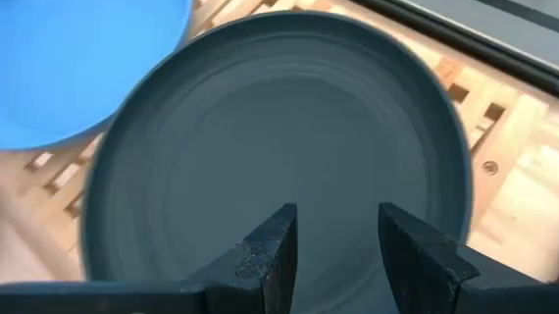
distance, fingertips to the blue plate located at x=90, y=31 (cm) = 25.9
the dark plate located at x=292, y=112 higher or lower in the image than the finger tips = higher
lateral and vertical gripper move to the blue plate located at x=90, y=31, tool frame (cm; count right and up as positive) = (-18.3, +6.3)
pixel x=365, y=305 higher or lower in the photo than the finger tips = lower
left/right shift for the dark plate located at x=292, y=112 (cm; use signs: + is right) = -2.1
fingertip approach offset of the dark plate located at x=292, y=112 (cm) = 8.8
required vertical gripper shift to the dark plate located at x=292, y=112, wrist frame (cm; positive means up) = +1.6
